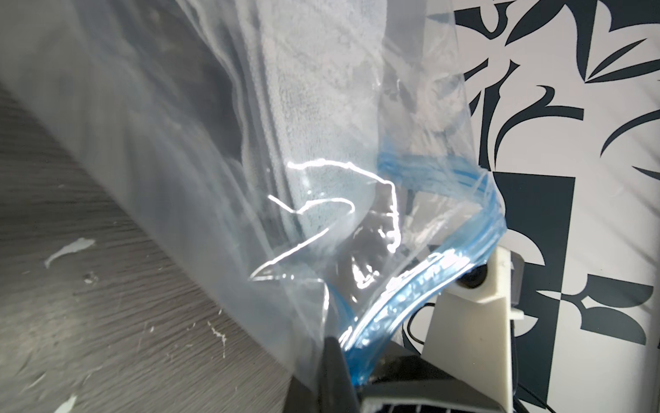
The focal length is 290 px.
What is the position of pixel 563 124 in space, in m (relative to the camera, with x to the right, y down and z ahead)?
(0.444, -0.148, 0.572)

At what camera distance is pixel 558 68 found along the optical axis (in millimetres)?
572

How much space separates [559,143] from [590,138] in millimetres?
45

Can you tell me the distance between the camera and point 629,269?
1.767 ft

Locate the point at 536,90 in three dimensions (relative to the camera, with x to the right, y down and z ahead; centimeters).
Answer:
(40.8, -21.7, 58.8)

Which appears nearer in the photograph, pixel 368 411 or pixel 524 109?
pixel 368 411

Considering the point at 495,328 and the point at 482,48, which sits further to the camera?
the point at 482,48

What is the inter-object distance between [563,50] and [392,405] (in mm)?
717

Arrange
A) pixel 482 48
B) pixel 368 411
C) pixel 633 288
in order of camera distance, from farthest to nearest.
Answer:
pixel 482 48 > pixel 633 288 > pixel 368 411

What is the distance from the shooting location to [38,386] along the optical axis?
101 millimetres

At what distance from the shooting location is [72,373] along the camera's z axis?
0.359ft

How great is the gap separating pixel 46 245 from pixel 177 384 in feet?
0.323

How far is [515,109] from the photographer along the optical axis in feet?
1.984

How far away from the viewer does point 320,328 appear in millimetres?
107

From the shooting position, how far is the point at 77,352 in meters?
0.110

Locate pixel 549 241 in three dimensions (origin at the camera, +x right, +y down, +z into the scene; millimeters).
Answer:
(422, 63, 588)

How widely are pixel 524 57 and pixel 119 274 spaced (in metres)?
0.745

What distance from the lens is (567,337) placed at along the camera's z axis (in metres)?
0.580

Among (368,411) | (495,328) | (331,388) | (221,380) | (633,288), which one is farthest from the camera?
(633,288)

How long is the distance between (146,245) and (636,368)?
2.542ft

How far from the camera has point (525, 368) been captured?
0.610 metres

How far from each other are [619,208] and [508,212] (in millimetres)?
166

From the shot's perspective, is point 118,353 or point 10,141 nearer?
point 10,141
